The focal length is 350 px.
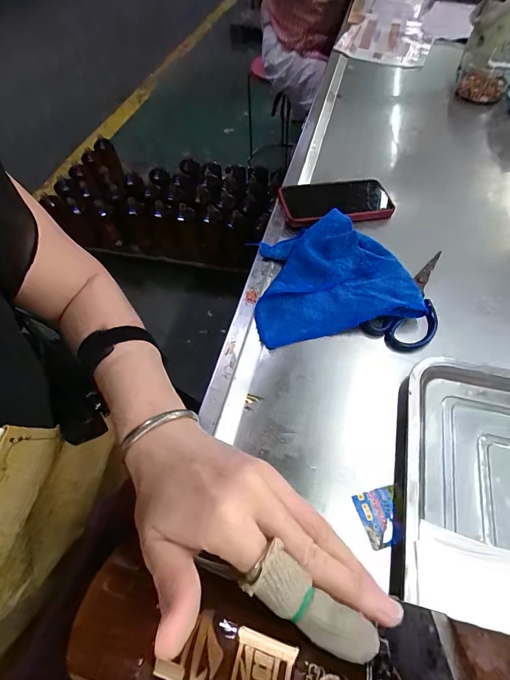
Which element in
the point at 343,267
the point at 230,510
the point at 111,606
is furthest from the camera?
the point at 343,267

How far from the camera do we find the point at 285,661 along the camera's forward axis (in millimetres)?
165

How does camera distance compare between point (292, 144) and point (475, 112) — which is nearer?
point (475, 112)

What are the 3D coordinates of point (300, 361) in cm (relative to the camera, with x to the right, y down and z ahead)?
(5.2, 2.5, 39.9)

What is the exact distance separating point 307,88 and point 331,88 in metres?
0.171

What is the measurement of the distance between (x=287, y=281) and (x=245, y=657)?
0.365 metres

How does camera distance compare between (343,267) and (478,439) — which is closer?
(478,439)

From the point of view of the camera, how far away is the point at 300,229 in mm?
494

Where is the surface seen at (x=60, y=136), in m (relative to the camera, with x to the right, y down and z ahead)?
(-0.821, -0.863, 1.480)

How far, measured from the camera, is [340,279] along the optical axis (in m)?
0.448

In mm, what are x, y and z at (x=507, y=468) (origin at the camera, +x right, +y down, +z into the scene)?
(243, 124, 336)

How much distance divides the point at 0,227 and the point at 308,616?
282mm

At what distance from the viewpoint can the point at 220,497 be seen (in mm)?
180

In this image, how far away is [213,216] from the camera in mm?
1169

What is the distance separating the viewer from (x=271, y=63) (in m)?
1.296

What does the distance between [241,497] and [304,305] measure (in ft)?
0.938

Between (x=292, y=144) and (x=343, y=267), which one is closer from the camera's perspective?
(x=343, y=267)

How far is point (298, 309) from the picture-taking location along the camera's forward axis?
42.9 cm

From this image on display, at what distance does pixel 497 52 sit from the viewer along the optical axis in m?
0.832

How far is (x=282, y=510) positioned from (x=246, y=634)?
0.059 metres

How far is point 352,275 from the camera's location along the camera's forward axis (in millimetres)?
453

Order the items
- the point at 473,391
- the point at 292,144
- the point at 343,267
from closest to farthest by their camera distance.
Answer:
the point at 473,391
the point at 343,267
the point at 292,144

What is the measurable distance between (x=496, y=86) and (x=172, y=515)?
1.095 meters
